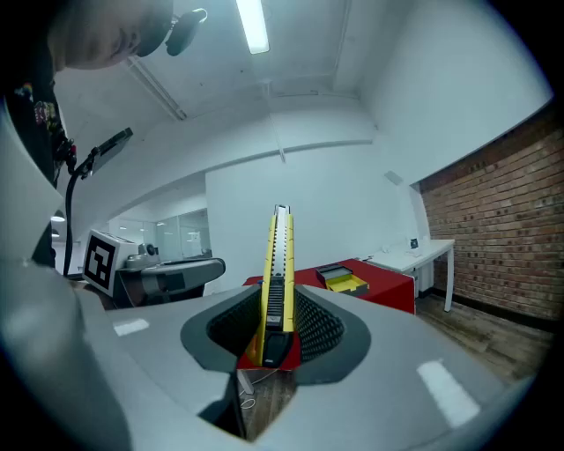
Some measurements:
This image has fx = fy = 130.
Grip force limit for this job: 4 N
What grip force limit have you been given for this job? The grip force limit is 4 N.
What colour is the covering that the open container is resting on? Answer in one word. Red
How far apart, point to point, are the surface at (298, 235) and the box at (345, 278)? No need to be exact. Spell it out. Sixty-eight centimetres
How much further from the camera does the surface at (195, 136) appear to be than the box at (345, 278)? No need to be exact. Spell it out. Seventy-six centimetres
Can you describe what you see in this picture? A gripper is holding a long yellow and black tool in a white-walled room, with a red-covered table, a white desk and a brick wall beyond it.
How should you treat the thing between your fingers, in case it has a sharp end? Grip it firmly, away from any blade.
